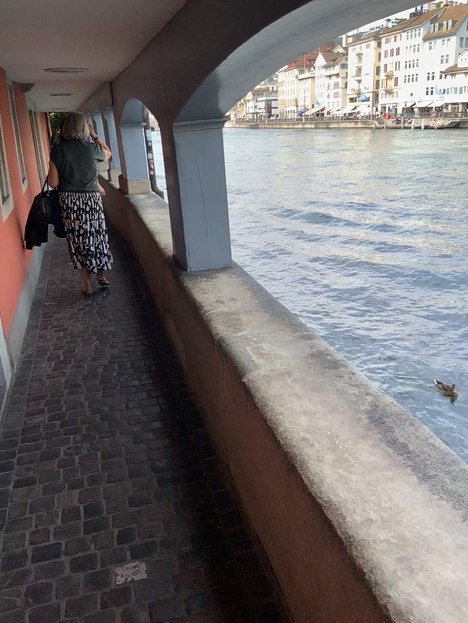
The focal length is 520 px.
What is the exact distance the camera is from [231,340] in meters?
2.18

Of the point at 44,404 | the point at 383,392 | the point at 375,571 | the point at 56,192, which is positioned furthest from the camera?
the point at 56,192

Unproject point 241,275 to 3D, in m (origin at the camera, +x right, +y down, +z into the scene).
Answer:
(0.05, -0.17, 3.03)

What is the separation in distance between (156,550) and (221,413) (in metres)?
0.58

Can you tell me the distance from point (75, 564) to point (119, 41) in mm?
2735

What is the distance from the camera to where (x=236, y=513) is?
2.07m

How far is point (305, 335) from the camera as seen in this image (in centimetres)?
219

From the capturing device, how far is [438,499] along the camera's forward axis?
123cm

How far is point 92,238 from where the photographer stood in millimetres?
4828

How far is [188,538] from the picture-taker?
6.43 feet

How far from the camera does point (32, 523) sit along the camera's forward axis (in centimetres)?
207

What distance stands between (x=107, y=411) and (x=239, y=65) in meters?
1.91

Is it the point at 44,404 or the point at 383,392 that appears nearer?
the point at 383,392

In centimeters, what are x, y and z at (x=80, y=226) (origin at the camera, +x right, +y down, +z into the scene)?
(-140, -72, 477)

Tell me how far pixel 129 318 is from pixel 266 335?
7.60ft

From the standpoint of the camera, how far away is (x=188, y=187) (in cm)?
305

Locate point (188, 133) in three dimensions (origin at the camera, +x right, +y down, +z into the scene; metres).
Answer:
(-0.26, -0.96, 2.93)

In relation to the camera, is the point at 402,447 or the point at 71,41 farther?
the point at 71,41

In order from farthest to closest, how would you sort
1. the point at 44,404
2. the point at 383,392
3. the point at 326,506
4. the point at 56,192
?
the point at 56,192 → the point at 44,404 → the point at 383,392 → the point at 326,506

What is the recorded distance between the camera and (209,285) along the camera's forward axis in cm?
287

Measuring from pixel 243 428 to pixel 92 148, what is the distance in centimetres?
354

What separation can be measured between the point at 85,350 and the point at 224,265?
1.26m

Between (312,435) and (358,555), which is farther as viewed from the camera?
(312,435)
